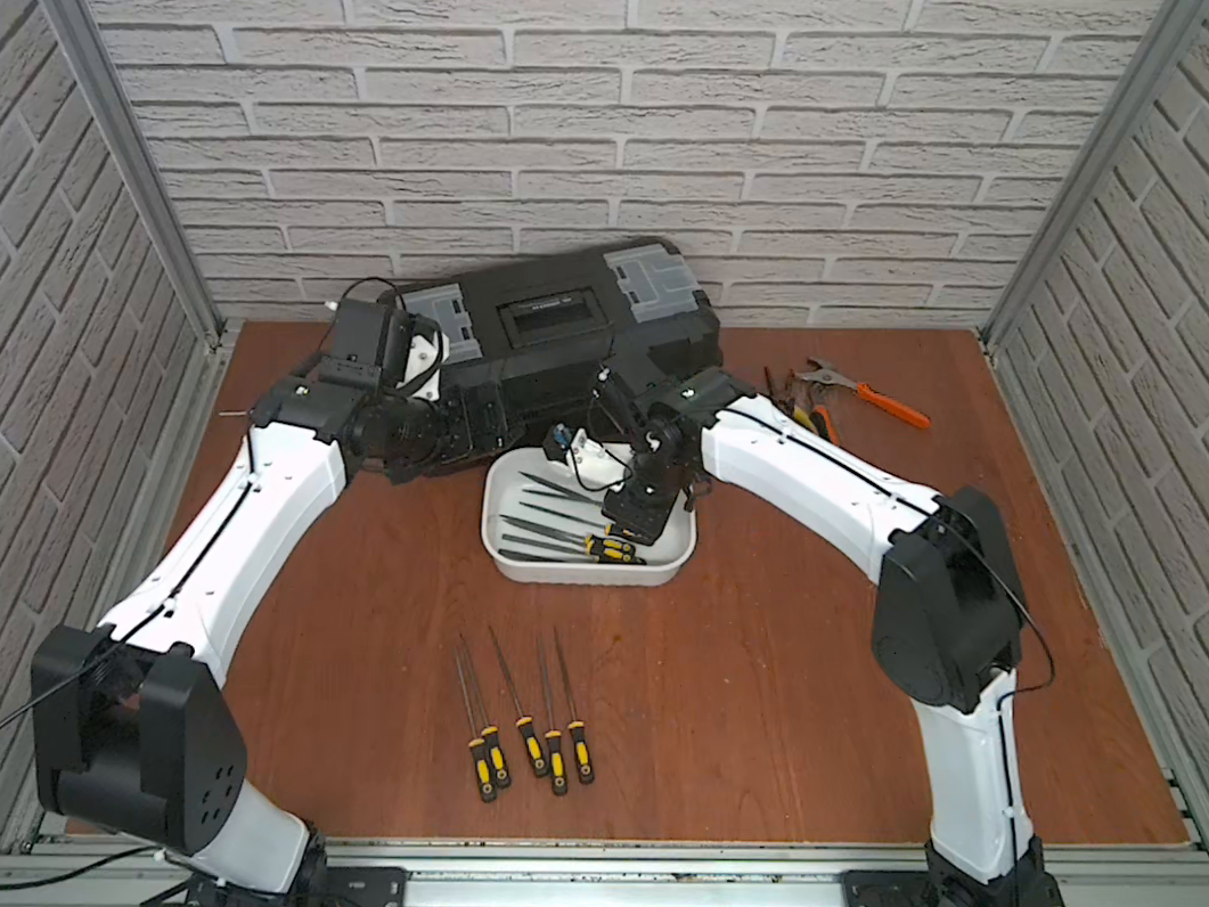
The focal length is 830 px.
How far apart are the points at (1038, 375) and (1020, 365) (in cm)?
5.4
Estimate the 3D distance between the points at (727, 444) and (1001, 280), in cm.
78.7
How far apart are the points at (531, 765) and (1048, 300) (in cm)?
93.3
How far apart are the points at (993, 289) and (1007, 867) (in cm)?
83.6
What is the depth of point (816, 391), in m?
1.153
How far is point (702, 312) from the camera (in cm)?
101.4
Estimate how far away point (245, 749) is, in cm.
49.2
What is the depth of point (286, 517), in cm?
52.7
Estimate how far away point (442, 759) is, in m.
0.849
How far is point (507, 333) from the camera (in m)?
0.980
